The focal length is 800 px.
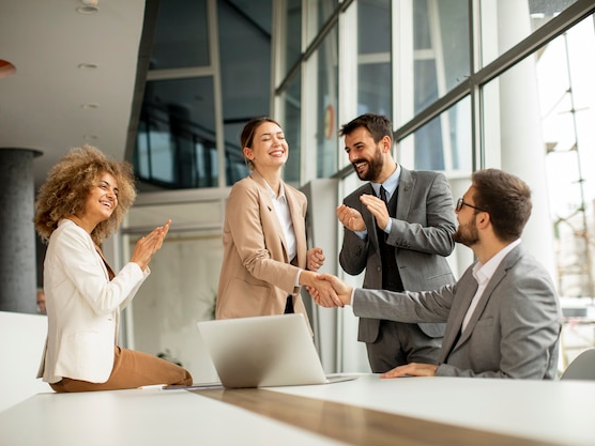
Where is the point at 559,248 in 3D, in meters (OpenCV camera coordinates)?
(1.27, 0.12, 3.89)

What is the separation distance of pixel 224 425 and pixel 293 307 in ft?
7.87

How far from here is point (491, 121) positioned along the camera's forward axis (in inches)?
185

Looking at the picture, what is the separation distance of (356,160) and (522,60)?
138 cm

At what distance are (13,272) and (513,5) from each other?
7.27 meters

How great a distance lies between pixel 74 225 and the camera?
9.16ft

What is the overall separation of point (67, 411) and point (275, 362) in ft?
2.35

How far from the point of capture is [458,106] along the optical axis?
206 inches

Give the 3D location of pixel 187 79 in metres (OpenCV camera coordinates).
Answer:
(-1.75, -2.29, 12.74)

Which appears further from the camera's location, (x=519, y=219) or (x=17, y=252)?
(x=17, y=252)

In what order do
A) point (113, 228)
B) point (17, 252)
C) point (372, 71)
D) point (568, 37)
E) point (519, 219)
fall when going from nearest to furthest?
point (519, 219) → point (113, 228) → point (568, 37) → point (372, 71) → point (17, 252)

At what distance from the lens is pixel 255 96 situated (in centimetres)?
1270

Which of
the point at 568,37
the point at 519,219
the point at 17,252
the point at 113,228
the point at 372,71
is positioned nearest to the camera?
the point at 519,219

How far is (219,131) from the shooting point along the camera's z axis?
12737 millimetres

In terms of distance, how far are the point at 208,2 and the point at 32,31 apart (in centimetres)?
658

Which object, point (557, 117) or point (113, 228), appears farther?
point (557, 117)

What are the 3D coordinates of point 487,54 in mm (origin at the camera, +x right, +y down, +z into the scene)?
(1121, -998, 4731)

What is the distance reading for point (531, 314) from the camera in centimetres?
221

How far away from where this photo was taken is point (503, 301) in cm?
227

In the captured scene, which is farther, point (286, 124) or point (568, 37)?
point (286, 124)

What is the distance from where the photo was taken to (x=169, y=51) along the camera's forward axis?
12643 millimetres

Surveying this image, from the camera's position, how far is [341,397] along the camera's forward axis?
4.50 ft

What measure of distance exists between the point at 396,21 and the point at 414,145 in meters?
1.11
